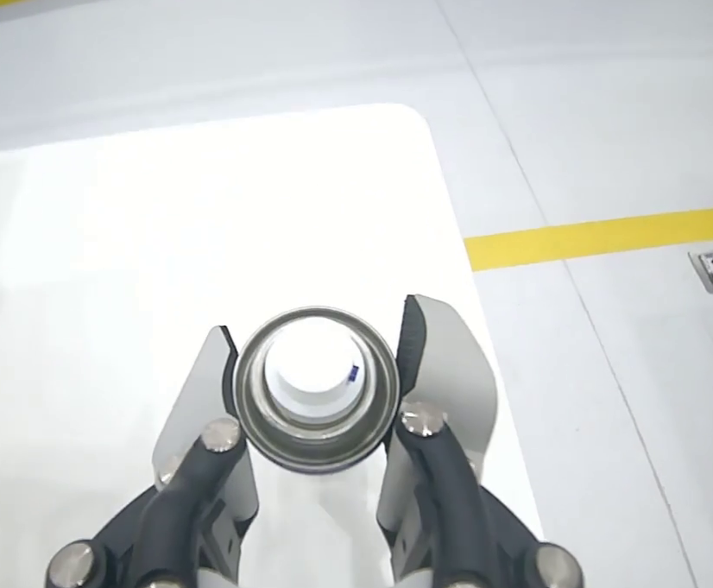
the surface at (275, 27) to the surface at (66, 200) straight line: 1.52 meters
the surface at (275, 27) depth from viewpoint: 1.51 meters
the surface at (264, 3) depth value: 1.59 meters
